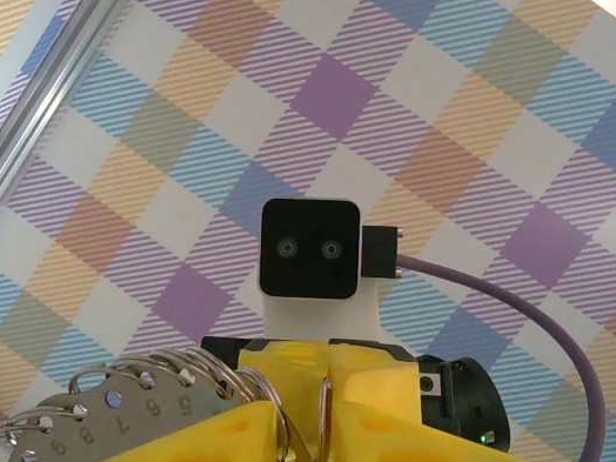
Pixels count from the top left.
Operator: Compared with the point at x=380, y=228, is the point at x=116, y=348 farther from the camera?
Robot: Yep.
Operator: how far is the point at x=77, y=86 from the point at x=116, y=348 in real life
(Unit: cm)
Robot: 38.2 cm.
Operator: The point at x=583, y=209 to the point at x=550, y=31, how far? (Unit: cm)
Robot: 24.0 cm.
